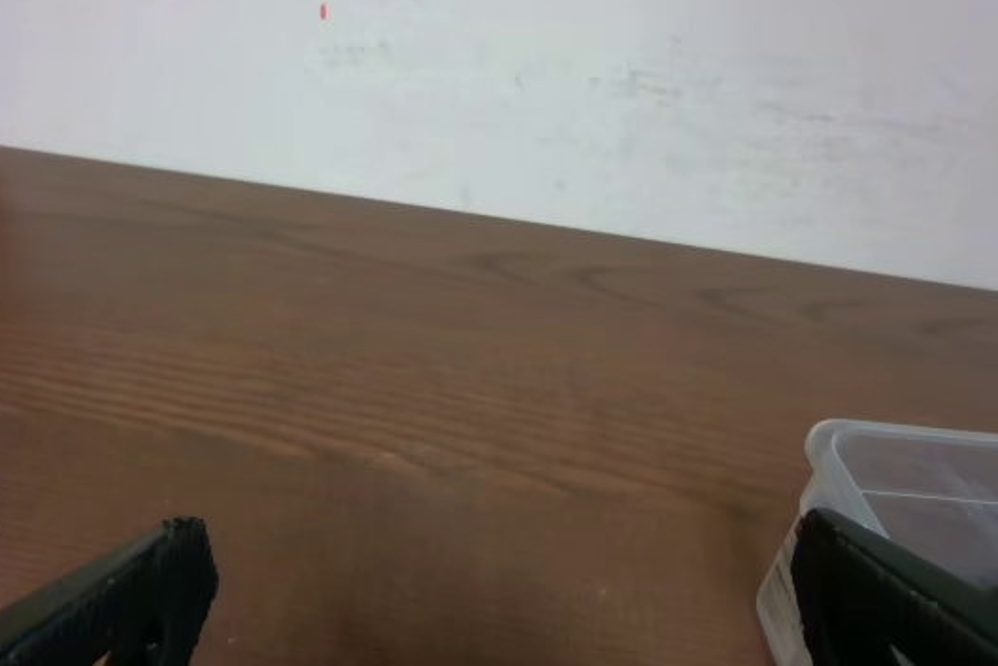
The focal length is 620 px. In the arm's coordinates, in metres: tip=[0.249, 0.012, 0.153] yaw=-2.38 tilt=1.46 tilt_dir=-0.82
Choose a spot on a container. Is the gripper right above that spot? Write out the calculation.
Container: at (972, 497)
Spot straight below the gripper: below the picture
Offset right in the picture ≈ 0.222 m
Offset up in the picture ≈ 0.120 m
Picture right, in the arm's axes = (cos(yaw), sin(yaw)) = (cos(-2.38), sin(-2.38)) = (-0.724, -0.690)
Picture up, in the arm's axes = (-sin(yaw), cos(yaw)) = (0.690, -0.724)
Move = offset right × picture right + offset up × picture up = 0.222 × (-0.724, -0.690) + 0.120 × (0.690, -0.724) = (-0.078, -0.240) m
New position = tip + move = (0.249, 0.012) + (-0.078, -0.240) = (0.171, -0.228) m
Distance to move = √((-0.078)² + (-0.240)²) = 0.252 m
Lined up (within 0.02 m)? 0.252 ≥ 0.02, so no
